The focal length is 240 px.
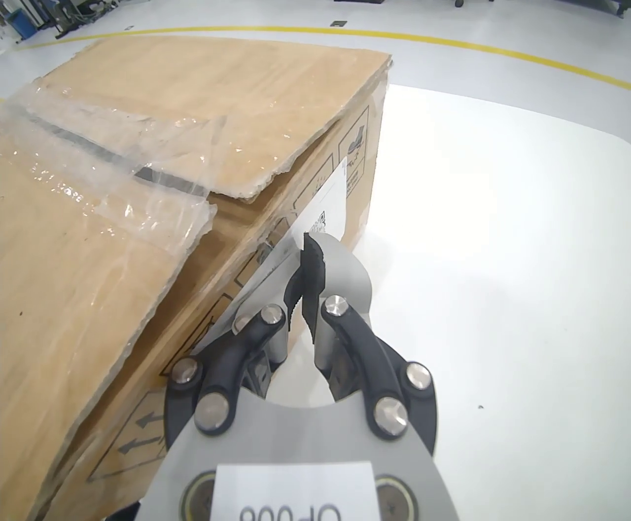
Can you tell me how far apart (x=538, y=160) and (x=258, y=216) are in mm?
360

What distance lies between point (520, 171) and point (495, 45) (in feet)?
6.57

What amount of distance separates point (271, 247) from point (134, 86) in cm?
13.7

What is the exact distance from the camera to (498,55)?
1.35m

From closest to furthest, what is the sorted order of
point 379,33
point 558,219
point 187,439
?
point 187,439
point 558,219
point 379,33

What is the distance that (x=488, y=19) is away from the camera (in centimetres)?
157.2

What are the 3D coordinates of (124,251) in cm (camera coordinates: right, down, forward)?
(-5.8, 0.1, 7.5)

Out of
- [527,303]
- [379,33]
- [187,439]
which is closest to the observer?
[187,439]

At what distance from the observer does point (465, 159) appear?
0.911ft

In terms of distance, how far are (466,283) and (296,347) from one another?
171 millimetres

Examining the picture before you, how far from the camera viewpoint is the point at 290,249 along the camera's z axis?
112 millimetres

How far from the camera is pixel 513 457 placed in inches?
6.06

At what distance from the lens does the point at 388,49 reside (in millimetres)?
1516

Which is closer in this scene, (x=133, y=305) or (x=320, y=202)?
(x=133, y=305)

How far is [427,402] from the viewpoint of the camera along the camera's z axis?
0.200ft

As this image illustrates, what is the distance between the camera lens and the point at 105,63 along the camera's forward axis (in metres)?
0.16

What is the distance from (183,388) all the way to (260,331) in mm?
26

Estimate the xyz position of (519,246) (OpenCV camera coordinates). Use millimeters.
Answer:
(214, -3, 222)

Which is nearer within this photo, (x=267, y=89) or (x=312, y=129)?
(x=312, y=129)

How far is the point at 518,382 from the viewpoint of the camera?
175 mm

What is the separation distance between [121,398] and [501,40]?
8.027 feet

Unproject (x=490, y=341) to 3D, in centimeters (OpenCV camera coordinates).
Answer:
(15.9, 7.8, 19.2)

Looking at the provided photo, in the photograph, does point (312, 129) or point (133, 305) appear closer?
point (133, 305)
